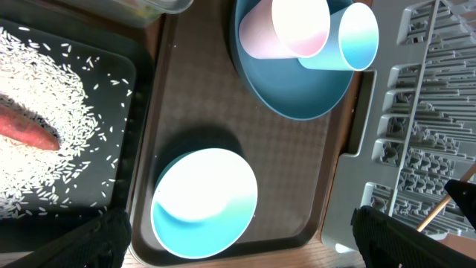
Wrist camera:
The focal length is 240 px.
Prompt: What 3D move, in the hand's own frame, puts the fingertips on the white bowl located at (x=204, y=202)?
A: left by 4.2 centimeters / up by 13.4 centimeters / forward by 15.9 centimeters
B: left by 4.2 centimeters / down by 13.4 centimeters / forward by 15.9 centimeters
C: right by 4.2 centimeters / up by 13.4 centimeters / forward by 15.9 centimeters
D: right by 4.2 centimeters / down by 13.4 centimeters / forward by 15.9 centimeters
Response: B: left by 4.2 centimeters / down by 13.4 centimeters / forward by 15.9 centimeters

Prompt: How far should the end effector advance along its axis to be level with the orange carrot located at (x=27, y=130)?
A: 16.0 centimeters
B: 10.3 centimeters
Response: B: 10.3 centimeters

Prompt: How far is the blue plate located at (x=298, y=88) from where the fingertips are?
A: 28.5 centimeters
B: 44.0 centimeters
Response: A: 28.5 centimeters

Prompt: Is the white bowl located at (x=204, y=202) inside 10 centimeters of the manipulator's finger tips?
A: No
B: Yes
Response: A: No

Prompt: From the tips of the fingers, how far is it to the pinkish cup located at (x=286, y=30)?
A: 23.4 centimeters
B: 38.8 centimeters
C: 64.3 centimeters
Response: A: 23.4 centimeters

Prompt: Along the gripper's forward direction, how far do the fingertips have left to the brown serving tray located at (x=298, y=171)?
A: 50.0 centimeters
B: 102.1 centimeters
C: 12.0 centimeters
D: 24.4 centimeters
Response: D: 24.4 centimeters

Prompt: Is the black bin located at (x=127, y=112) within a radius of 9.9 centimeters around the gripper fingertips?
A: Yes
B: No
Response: B: No

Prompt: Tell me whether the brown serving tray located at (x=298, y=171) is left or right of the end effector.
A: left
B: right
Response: B: right

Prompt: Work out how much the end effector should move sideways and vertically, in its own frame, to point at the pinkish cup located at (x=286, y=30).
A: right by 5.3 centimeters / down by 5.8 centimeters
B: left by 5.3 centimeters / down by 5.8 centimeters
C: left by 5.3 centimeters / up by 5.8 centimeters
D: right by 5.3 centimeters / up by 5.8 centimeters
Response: D: right by 5.3 centimeters / up by 5.8 centimeters

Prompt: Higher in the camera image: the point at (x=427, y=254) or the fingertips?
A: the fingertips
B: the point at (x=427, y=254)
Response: A: the fingertips

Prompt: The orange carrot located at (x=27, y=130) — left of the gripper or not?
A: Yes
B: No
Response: A: Yes

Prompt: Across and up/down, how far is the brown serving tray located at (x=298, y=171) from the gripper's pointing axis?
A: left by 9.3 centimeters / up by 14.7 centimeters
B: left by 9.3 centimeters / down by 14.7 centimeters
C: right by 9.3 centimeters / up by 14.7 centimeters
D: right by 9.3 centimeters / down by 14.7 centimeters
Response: D: right by 9.3 centimeters / down by 14.7 centimeters

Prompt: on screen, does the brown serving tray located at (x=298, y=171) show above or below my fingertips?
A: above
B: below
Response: A: above

